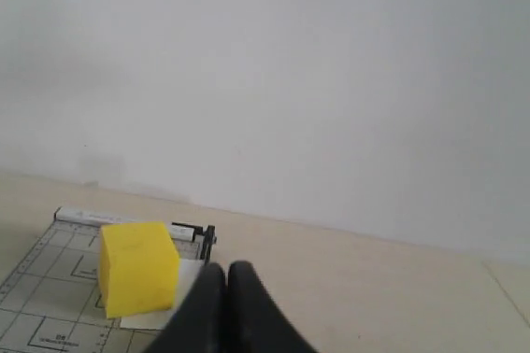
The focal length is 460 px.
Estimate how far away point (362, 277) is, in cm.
59.0
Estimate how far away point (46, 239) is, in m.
0.503
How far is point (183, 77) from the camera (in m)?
0.618
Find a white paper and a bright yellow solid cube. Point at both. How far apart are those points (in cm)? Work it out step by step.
White paper: pixel (147, 321), depth ≈ 41.3 cm
Bright yellow solid cube: pixel (138, 275), depth ≈ 40.2 cm
Offset in the image plane ≈ 4.3 cm
Depth offset = 41.3 - 40.2 = 1.1 cm
Straight-line distance = √(offset in the image plane² + depth offset²) = √(4.3² + 1.1²) = 4.4 cm
